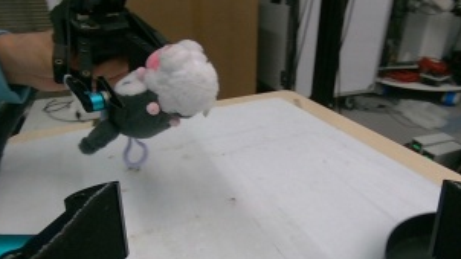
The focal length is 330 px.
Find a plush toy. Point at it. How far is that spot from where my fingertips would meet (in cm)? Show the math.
Where the fingertips would meet: pixel (269, 200), depth: about 11.2 cm
Plush toy: pixel (167, 92), depth: about 24.5 cm
Forward = object depth - fingertip depth = 24.5 - 11.2 = 13.3 cm
Right of the fingertips: about -6.5 cm
Down from the fingertips: about -7.2 cm
Total distance = sqrt(forward^2 + right^2 + down^2) = sqrt(13.3^2 + (-6.5)^2 + (-7.2)^2) = 16.5 cm
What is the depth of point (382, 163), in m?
0.463
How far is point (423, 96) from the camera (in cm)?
269.4
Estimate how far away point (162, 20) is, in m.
1.777
